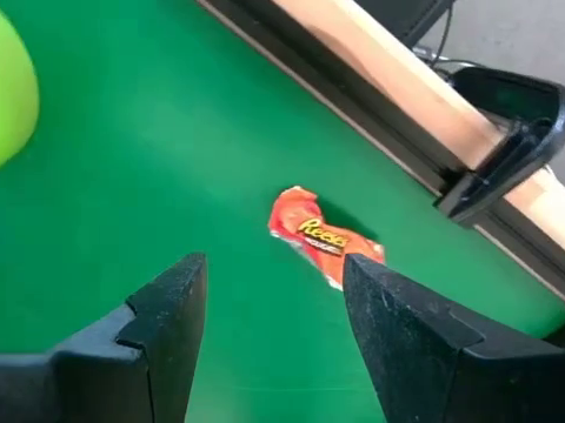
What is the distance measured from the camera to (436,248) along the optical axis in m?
0.251

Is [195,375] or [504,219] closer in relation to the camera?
[504,219]

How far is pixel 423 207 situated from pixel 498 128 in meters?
0.058

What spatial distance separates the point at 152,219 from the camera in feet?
0.806

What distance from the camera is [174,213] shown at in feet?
0.801

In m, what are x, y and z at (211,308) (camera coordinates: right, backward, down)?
(-0.052, -0.273, 0.070)

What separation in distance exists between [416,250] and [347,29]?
0.458ft

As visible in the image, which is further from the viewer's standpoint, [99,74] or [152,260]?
[152,260]

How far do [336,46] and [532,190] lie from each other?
0.470 ft

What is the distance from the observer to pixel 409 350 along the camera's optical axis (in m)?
0.075

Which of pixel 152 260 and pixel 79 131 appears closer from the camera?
pixel 79 131

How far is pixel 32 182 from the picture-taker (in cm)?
23.6

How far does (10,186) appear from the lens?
23.8cm

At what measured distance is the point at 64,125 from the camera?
22.1 centimetres

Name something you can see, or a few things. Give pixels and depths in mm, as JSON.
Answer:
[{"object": "black clamp", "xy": [531, 150], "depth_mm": 190}]

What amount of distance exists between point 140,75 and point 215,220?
9.8 cm

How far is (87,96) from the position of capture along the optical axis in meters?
0.215

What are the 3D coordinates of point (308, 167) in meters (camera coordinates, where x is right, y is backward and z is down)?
(0.015, -0.231, -0.026)
